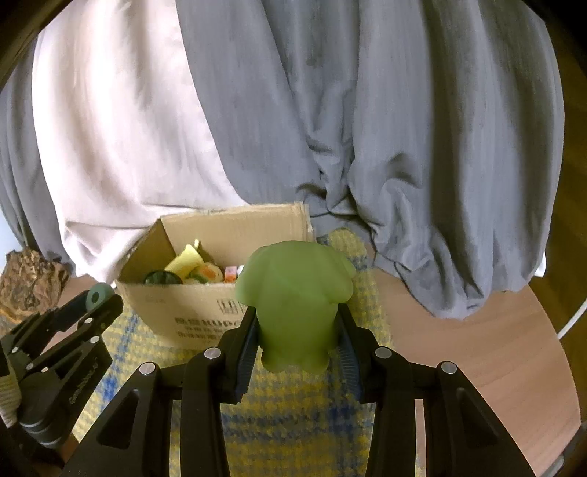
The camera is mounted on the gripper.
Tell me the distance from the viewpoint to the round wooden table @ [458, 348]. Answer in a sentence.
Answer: From the viewpoint of this photo, the round wooden table @ [458, 348] is 266 millimetres away.
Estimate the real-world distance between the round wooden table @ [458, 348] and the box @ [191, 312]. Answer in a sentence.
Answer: The distance separating the round wooden table @ [458, 348] and the box @ [191, 312] is roughly 383 millimetres.
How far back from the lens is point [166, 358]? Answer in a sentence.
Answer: Point [166, 358] sits 284 millimetres from the camera.
